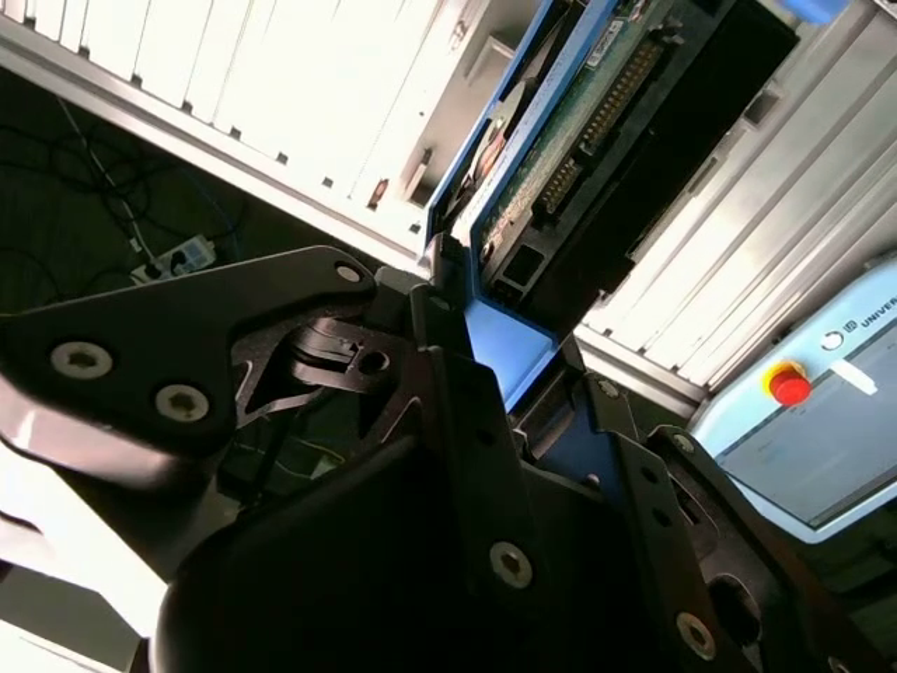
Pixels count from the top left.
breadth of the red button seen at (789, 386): 3.3 cm
